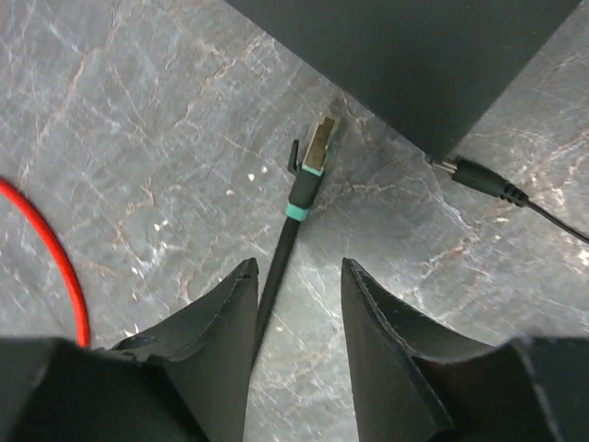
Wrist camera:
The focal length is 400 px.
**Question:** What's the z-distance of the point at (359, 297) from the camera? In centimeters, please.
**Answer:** 10.3

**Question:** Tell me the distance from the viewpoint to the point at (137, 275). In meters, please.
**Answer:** 0.215

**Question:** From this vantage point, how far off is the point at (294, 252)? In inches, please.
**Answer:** 7.0

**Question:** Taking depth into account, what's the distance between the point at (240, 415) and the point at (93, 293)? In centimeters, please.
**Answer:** 16.5

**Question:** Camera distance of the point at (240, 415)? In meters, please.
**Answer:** 0.102

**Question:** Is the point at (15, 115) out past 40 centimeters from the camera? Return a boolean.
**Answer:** false

